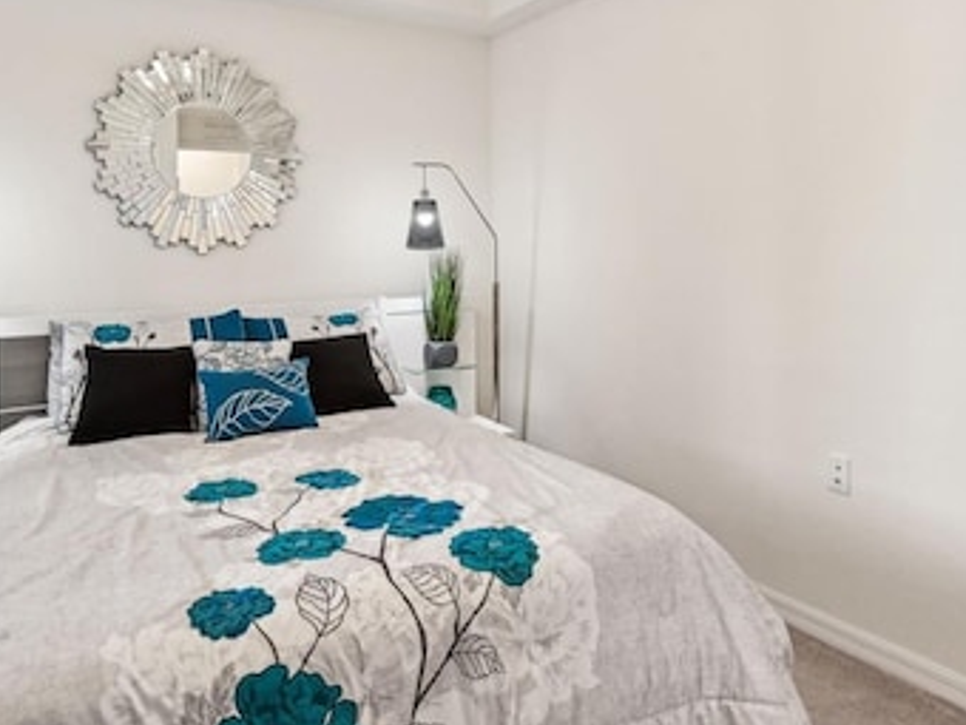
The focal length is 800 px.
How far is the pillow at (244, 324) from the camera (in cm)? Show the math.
Opposite edges: (188, 325), (286, 325)
Actual size ≈ 38.6 cm
Apparent size = 286 - 188 = 98 px
Depth = focal length · actual size / apparent size = 800 · 38.6 / 98 = 315.1 cm
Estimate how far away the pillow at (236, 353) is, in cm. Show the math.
Opposite edges: (194, 355), (290, 355)
Actual size ≈ 34.8 cm
Apparent size = 290 - 194 = 96 px
Depth = focal length · actual size / apparent size = 800 · 34.8 / 96 = 290.0 cm
